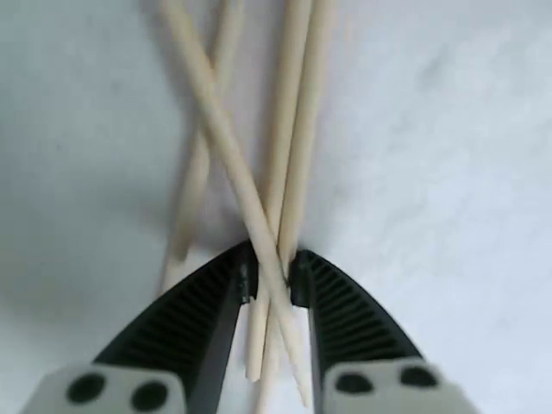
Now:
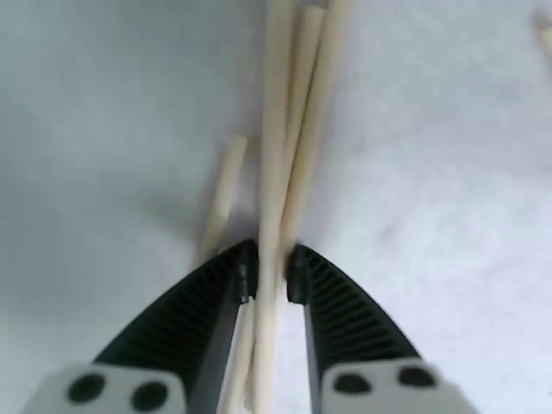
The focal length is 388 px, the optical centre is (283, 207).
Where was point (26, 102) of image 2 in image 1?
out of view
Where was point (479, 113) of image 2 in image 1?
out of view
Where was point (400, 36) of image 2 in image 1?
out of view
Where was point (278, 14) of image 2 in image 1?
out of view
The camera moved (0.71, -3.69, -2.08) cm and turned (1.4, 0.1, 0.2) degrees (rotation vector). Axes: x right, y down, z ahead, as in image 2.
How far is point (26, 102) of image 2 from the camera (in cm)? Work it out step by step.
Match in image 1: out of view, so can't triangulate
Depth ≈ 12.4 cm
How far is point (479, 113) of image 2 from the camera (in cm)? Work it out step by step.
Match in image 1: out of view, so can't triangulate
Depth ≈ 12.0 cm
